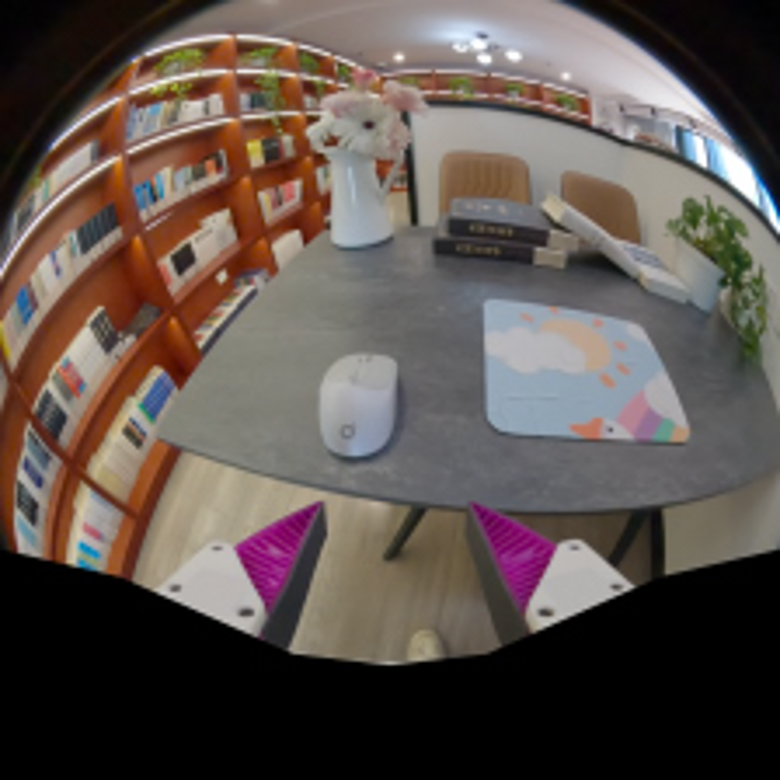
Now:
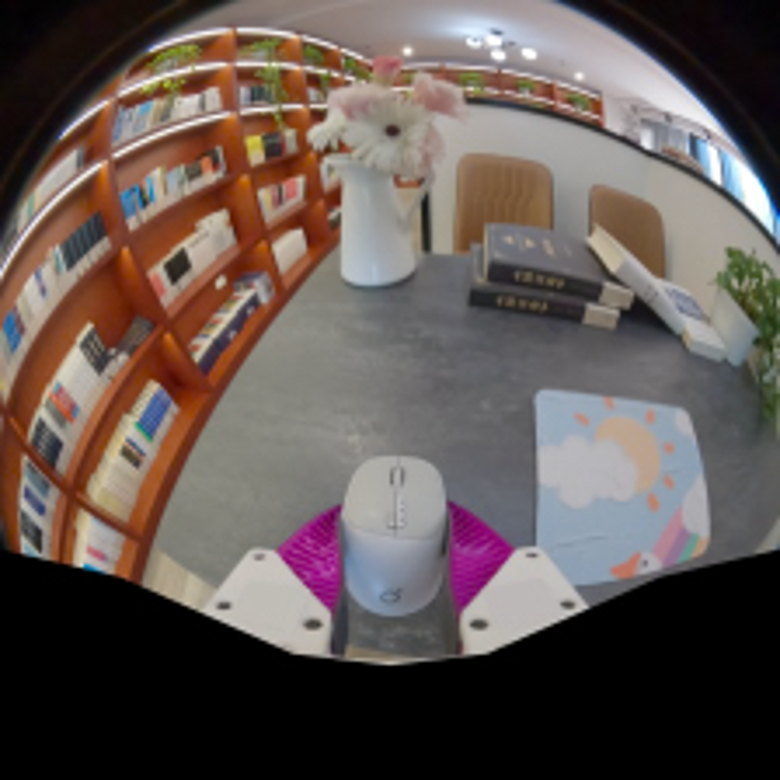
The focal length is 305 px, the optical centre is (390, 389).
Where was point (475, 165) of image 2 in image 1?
[456, 161]
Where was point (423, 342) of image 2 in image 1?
[394, 276]
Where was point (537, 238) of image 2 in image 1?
[494, 204]
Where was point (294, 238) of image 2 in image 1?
[291, 238]
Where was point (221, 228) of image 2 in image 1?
[223, 225]
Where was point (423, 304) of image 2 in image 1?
[396, 255]
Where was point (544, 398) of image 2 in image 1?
[492, 304]
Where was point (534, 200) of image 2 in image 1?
[512, 190]
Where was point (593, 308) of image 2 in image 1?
[541, 250]
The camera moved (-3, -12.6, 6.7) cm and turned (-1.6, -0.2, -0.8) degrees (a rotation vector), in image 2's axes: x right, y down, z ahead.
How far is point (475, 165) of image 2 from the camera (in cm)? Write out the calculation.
Same point in image 1: (456, 161)
Lens distortion: too large to triangulate
Depth by eye ≈ 92.8 cm
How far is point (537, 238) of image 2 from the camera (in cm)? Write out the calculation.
Same point in image 1: (494, 204)
Lens distortion: too large to triangulate
Depth by eye ≈ 41.8 cm
